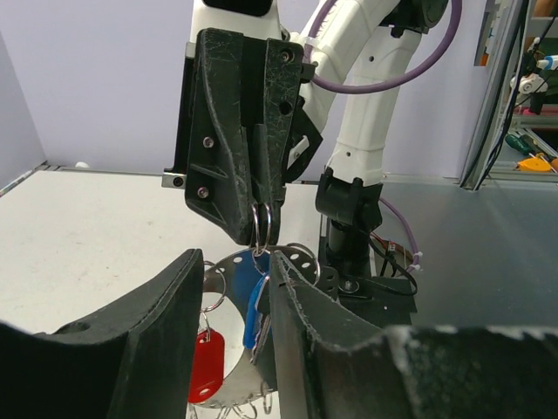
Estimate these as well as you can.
Question: Between the spot at (287, 239) and the spot at (296, 165), which is further from where the shot was taken? Tell me briefly.
Answer: Probably the spot at (287, 239).

Question: Roughly how far is the spot at (540, 146) from the spot at (247, 139) in the actual scene? Tell me briefly.
Answer: Looks like 108.1 centimetres.

Question: The spot at (164, 358) vs the spot at (247, 139): is the first one farther from the camera? (Y/N)
Answer: N

Question: Can you tell me whether the spot at (540, 146) or the spot at (398, 259) is closer to the camera? Tell me briefly.
Answer: the spot at (398, 259)

Question: What distance separates the spot at (505, 276) from the camera? Tell me briefly.
Answer: It's 59.1 centimetres away.

Question: Could you work out the distance between the spot at (398, 259) and the spot at (287, 239)? Tell me briefly.
Answer: About 18.4 centimetres apart.

